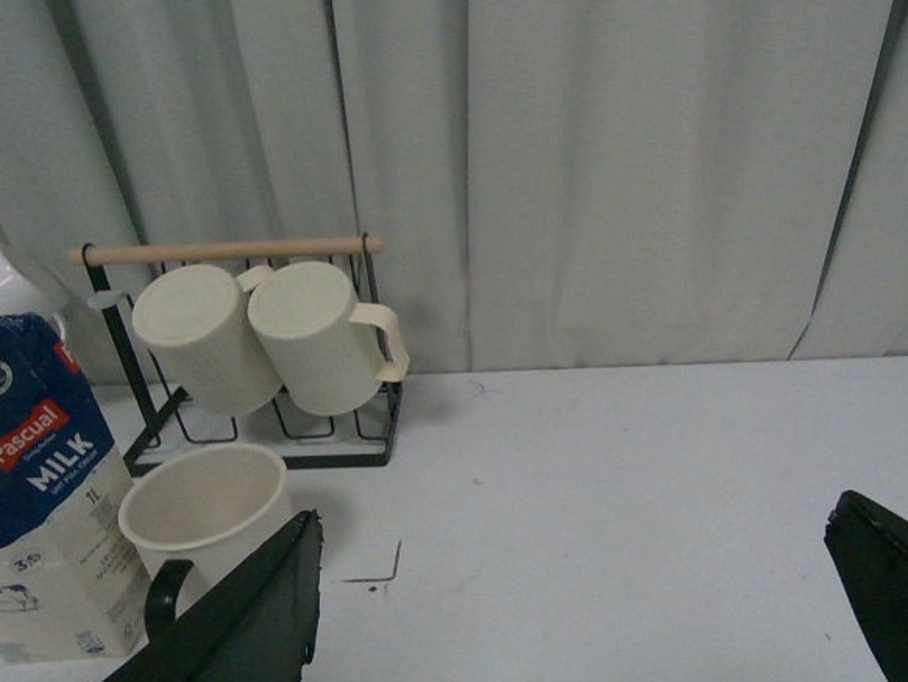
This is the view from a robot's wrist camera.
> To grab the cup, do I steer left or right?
Left
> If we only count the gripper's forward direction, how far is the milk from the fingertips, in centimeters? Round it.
17 centimeters
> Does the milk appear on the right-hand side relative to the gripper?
No
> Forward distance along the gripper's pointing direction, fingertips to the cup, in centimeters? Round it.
24 centimeters
